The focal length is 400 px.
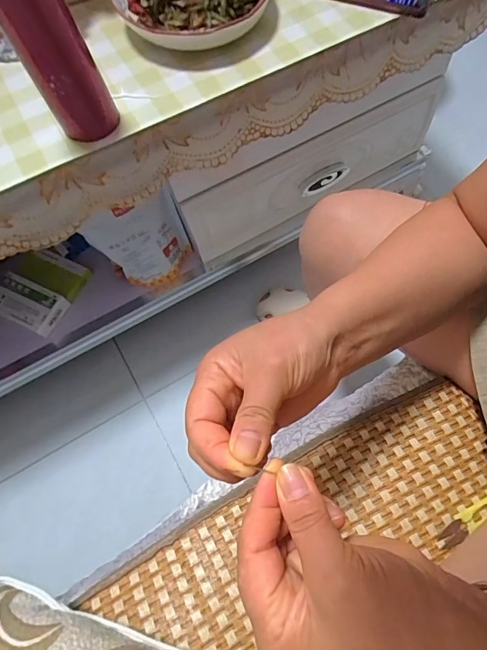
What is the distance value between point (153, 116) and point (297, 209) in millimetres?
395

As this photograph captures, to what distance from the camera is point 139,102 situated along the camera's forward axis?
548mm

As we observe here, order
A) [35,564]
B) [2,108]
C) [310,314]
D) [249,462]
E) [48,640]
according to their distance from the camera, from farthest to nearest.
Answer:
[35,564]
[2,108]
[48,640]
[310,314]
[249,462]

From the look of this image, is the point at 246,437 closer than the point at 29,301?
Yes

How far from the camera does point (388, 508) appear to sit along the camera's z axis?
0.369m

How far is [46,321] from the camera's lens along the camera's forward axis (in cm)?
82.3

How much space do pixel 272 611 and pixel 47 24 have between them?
517 mm

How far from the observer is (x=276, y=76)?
1.807 feet

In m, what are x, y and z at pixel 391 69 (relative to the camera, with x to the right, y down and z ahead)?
(0.240, -0.404, 0.628)

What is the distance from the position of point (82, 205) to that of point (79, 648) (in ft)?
1.579

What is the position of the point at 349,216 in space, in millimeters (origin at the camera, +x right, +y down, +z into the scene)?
(119, -117, 432)

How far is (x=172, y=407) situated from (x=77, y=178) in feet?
1.698

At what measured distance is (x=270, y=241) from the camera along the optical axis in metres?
0.892

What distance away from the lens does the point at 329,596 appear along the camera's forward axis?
163 millimetres

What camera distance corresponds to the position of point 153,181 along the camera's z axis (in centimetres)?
59.3

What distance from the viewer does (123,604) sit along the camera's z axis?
38.8 centimetres

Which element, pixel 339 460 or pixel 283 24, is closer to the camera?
pixel 339 460

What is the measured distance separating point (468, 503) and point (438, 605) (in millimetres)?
250

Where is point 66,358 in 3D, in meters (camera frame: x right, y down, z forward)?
(-0.351, 0.073, 0.866)

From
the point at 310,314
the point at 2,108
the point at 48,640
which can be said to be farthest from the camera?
the point at 2,108

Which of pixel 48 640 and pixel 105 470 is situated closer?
pixel 48 640

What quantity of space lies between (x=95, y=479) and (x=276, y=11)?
2.948 ft

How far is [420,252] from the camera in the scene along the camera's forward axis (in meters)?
0.308
